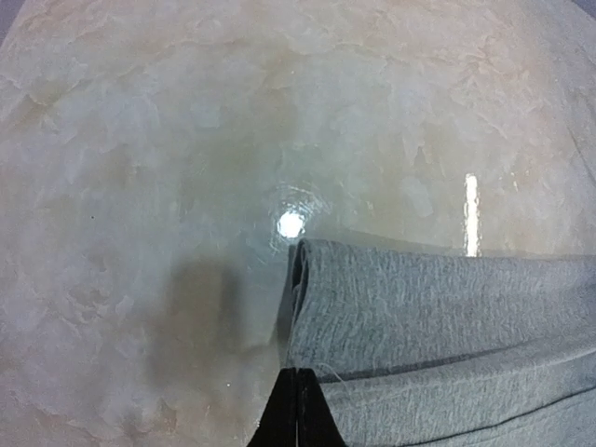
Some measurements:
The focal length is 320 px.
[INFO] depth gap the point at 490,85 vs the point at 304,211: 3 centimetres
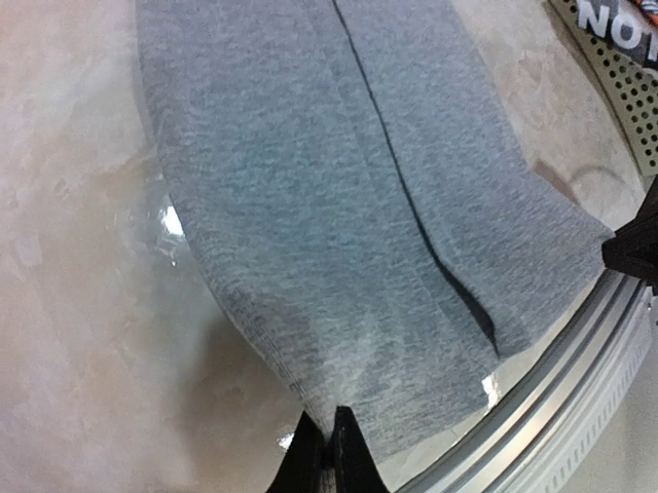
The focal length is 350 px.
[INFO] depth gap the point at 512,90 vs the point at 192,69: 8 centimetres
